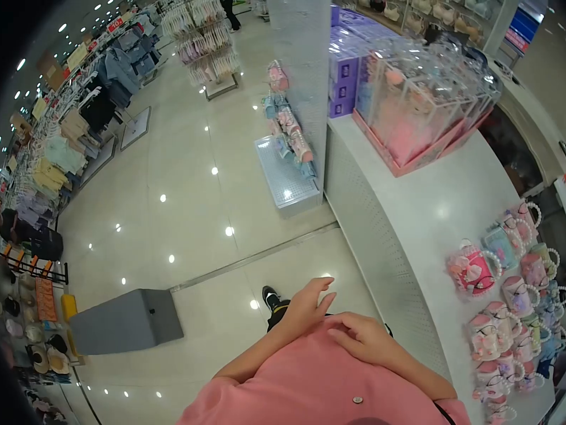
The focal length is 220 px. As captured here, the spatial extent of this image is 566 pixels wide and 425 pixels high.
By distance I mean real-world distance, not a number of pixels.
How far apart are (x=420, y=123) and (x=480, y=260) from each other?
39.2 cm

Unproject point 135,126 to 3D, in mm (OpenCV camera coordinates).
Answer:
(-2529, -1466, 2815)

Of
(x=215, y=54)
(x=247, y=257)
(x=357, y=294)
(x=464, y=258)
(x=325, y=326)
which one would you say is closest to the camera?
(x=325, y=326)

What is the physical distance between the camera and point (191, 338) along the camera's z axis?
1.541 metres

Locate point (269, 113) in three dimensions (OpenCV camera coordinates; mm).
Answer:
(-91, -595, 1211)

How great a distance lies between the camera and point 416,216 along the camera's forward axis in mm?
575

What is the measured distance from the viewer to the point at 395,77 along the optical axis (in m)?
0.407

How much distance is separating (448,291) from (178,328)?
185.8 centimetres

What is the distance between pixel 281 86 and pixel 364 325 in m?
1.136

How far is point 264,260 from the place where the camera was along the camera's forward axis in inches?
58.88

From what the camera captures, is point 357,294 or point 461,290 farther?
point 357,294

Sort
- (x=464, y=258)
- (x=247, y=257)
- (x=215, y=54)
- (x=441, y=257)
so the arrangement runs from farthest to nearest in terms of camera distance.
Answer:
(x=215, y=54) → (x=247, y=257) → (x=441, y=257) → (x=464, y=258)

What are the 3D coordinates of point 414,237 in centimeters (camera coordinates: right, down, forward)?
(38.8, 6.9, 55.8)

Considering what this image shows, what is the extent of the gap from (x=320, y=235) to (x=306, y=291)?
1.062 metres

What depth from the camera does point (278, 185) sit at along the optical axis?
145.3 cm

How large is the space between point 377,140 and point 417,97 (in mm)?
263

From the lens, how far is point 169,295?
1.525 metres

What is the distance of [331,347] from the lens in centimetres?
30.5

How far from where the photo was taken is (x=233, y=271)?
1.534 m

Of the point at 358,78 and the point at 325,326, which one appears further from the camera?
the point at 358,78

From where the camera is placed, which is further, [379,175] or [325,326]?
[379,175]

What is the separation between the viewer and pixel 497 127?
1.314m

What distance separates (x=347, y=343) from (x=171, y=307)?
1655 millimetres
